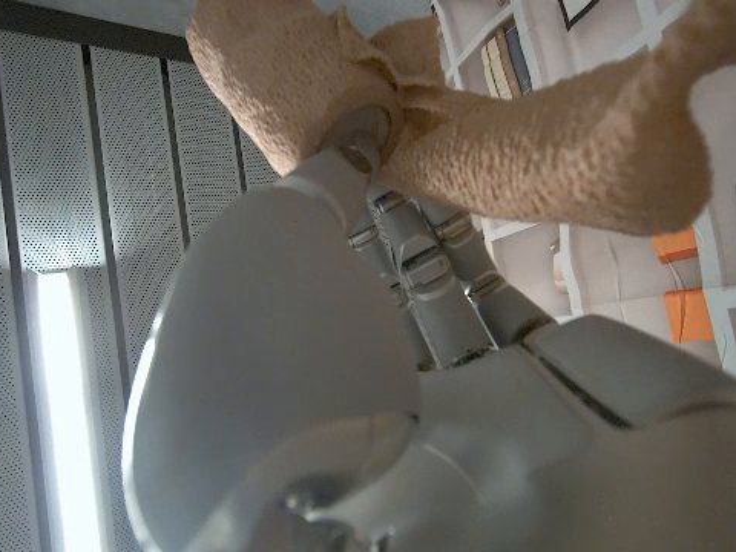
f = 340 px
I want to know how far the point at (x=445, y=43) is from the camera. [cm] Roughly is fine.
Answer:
Roughly 75 centimetres from the viewpoint.
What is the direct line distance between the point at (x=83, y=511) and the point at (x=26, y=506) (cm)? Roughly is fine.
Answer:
About 12 centimetres apart.
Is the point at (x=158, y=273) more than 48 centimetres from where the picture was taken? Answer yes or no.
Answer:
yes
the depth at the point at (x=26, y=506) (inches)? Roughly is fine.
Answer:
I'd estimate 31 inches.
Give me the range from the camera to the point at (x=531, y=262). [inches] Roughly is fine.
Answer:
I'd say 24 inches.
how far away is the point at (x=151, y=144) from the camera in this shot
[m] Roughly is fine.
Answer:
Around 1.04 metres.
